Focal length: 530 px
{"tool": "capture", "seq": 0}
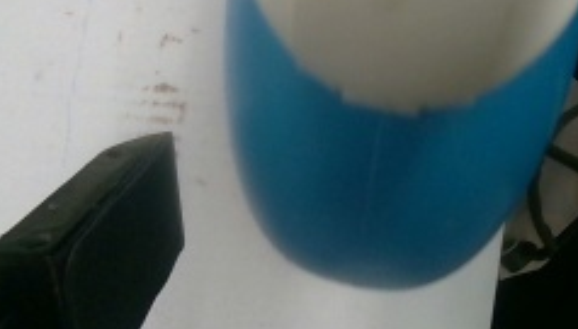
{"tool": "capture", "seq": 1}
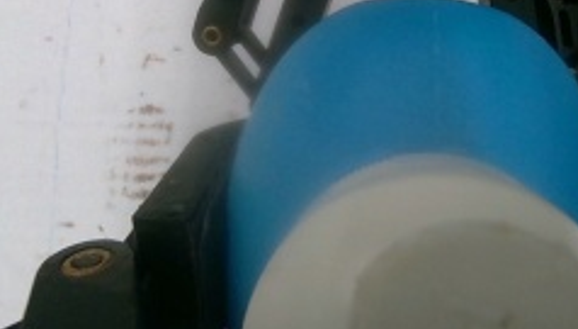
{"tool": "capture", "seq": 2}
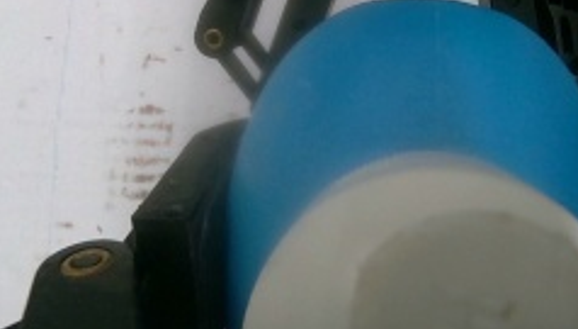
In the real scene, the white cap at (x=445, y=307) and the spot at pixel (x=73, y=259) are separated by 5.0 cm, point to point.
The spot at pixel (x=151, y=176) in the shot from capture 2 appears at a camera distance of 36.1 cm.
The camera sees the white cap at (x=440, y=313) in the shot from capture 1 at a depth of 5.4 cm.
